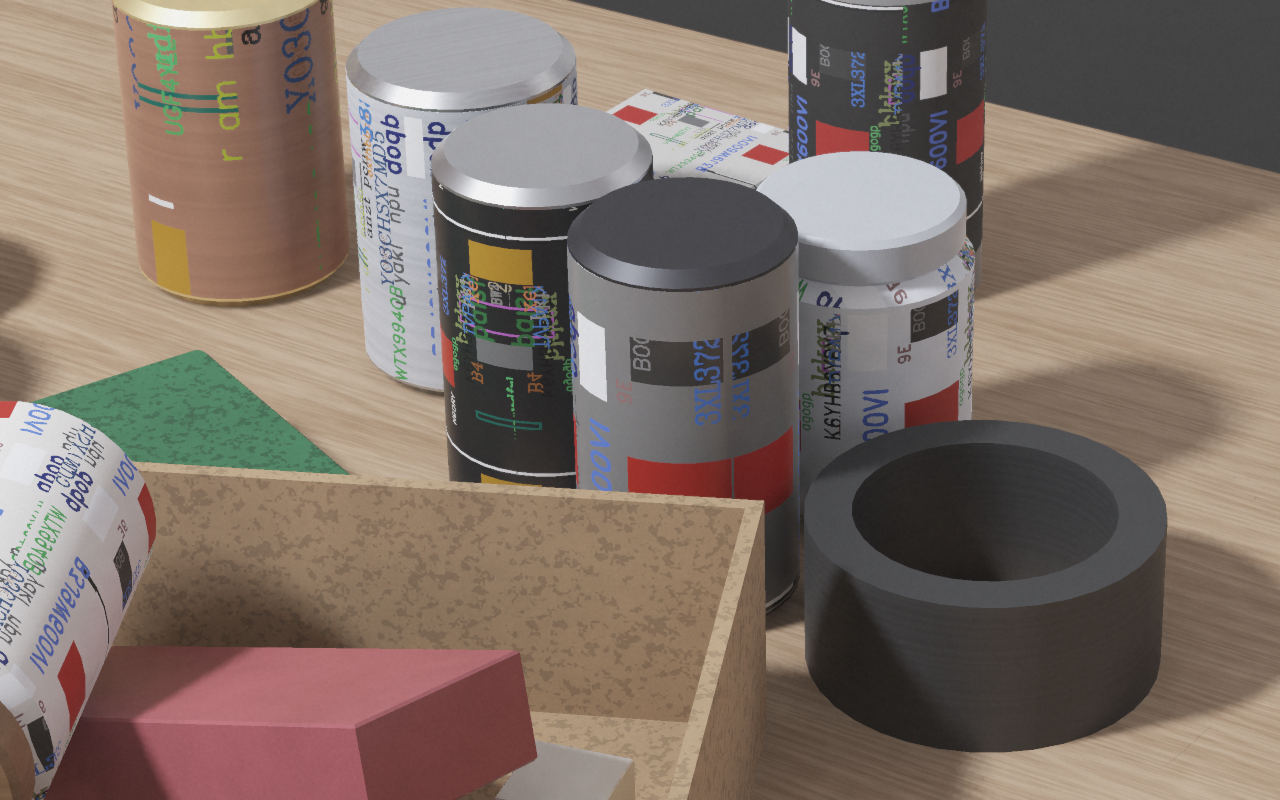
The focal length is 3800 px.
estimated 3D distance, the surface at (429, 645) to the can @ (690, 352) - 11.1 cm
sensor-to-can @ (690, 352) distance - 106.6 cm
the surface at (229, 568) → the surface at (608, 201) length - 15.1 cm
